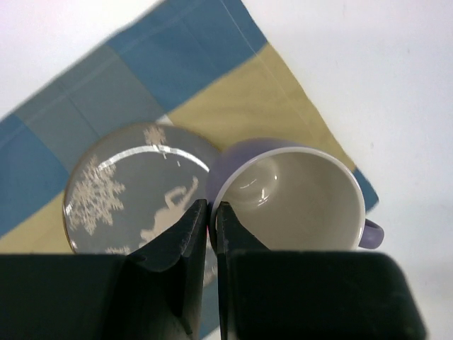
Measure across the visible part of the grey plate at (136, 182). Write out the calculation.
True span: about 19.4 cm
Edge pixels: (68, 236), (196, 135)
Span in the image = sqrt((196 - 68)^2 + (236 - 135)^2) = 163 px
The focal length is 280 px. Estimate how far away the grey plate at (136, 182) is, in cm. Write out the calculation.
Depth = focal length * true span / span in the image = 280 * 19.4 / 163 = 33.3 cm
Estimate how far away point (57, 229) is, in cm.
33.8
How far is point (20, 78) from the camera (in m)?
0.32
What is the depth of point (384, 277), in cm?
3.2
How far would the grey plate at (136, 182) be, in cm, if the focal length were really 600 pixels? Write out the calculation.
Depth = focal length * true span / span in the image = 600 * 19.4 / 163 = 71.4 cm
